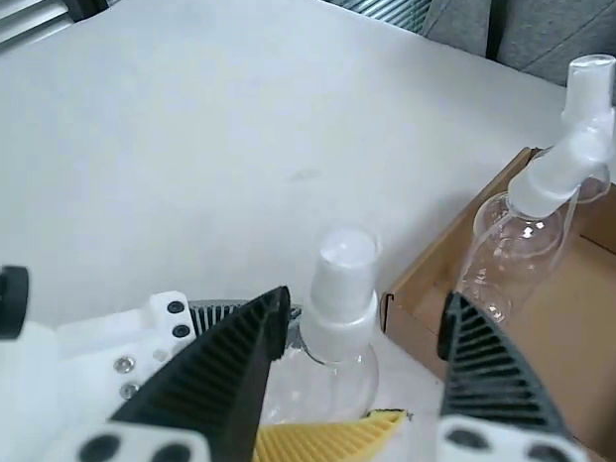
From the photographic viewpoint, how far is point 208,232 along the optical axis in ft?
1.150

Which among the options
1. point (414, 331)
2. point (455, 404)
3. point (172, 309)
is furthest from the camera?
point (414, 331)

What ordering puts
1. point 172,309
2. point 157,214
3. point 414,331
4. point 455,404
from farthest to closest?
point 157,214 → point 414,331 → point 172,309 → point 455,404

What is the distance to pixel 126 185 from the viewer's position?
0.390 metres

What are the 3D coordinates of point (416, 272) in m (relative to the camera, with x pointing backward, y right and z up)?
(-0.253, 0.062, -0.023)

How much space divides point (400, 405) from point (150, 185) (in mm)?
267

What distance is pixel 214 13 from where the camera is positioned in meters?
0.539

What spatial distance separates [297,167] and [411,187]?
97mm

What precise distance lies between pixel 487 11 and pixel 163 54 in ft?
1.098

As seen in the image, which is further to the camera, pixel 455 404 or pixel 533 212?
pixel 533 212

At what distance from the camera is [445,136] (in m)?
0.375

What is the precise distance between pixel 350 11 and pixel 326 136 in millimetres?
201

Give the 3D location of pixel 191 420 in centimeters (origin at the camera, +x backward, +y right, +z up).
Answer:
(-8.9, -2.3, -3.7)

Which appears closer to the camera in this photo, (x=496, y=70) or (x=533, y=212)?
(x=533, y=212)

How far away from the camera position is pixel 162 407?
89 millimetres

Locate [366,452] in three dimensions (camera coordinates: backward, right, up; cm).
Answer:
(-14.8, 1.9, -7.4)

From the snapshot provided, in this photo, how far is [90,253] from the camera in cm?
35.2

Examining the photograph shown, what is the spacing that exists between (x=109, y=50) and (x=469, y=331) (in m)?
0.544

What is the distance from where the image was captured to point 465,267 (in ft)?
0.881

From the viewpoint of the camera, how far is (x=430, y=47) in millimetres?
451

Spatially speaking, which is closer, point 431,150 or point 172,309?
point 172,309

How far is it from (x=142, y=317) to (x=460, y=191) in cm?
26.3

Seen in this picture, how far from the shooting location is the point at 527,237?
0.697ft
